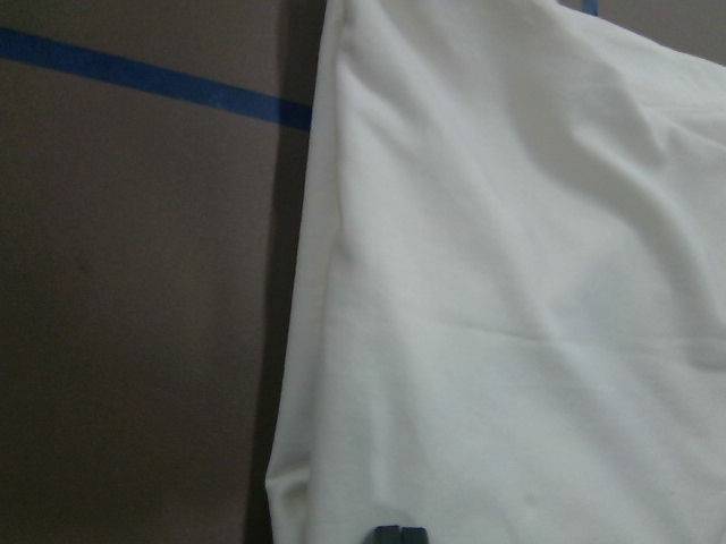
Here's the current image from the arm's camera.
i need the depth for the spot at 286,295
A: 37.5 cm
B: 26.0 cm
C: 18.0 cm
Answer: C
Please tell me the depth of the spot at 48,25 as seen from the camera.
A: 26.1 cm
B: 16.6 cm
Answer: B
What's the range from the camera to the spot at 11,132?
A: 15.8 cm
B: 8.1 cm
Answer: A
